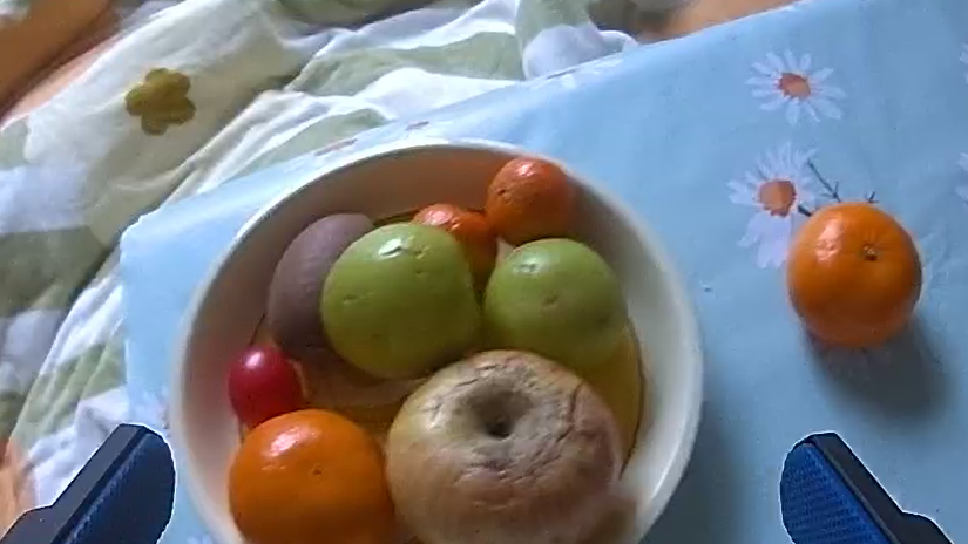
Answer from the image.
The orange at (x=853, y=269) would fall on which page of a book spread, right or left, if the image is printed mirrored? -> left
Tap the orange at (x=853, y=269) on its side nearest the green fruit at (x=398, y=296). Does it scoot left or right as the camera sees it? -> right
